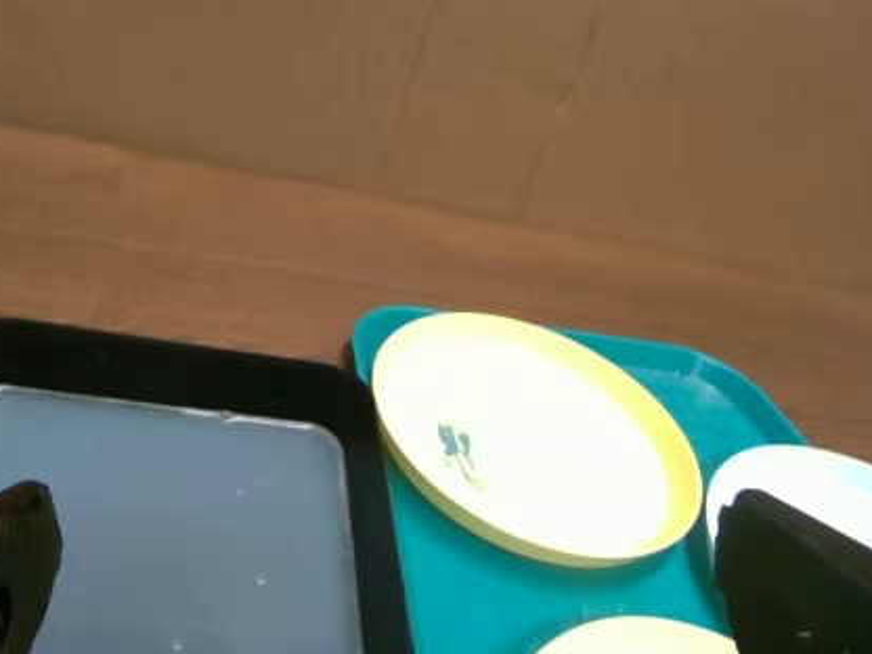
the plate at column 539, row 445 depth along approach from fingertips:
23 cm.
sideways move to the plate at column 539, row 445:
8 cm to the right.
